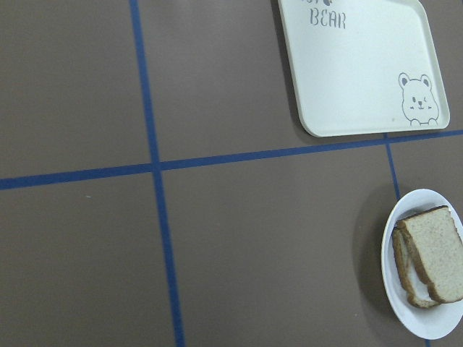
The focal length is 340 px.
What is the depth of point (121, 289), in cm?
33.7
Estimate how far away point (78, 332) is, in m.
0.313
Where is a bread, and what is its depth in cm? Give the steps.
Location: (427, 241)
Opposite edges: (419, 213), (441, 303)
Size in the image = √((441 - 419)² + (303 - 213)²) = 93 px
Actual size ≈ 13.3 cm
Depth = focal length · actual size / size in the image = 340 · 13.3 / 93 = 48.6 cm
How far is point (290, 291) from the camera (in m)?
0.433
